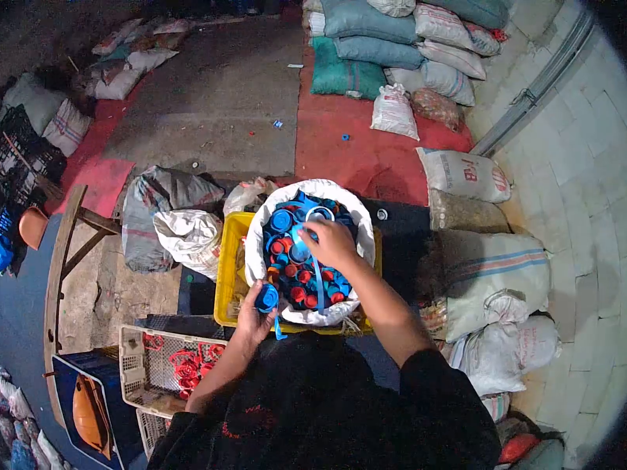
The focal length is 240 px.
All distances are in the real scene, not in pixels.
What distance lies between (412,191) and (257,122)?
52.13 inches

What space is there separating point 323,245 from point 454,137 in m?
2.166

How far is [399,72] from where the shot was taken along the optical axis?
184.0 centimetres

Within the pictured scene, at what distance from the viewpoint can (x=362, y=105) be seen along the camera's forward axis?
1.874m

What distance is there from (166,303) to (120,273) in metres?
0.470

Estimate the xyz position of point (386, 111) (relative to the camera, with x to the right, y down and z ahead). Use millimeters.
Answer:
(598, -982, 1674)

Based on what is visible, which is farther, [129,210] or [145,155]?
[145,155]

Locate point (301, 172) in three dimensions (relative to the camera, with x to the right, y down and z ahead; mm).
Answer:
(-77, -432, 1612)

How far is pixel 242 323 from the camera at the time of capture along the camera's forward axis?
454 millimetres

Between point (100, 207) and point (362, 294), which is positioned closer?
point (362, 294)

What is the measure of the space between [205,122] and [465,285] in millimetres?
2195

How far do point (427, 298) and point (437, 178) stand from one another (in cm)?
82.5

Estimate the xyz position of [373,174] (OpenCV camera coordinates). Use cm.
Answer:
(43.0, -42.6, 164.5)

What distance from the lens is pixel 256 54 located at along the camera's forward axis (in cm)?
208.2

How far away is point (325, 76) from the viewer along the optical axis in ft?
5.959

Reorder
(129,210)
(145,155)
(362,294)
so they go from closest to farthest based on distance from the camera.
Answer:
(362,294) < (129,210) < (145,155)

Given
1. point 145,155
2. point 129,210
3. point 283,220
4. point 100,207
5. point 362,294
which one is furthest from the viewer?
point 145,155

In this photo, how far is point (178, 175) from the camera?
127.0 cm

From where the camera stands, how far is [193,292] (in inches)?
53.16

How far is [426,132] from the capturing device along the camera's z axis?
186.0cm

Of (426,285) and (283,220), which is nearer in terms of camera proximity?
(283,220)

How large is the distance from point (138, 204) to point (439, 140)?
2.408 meters

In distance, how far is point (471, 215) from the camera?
1.382 m
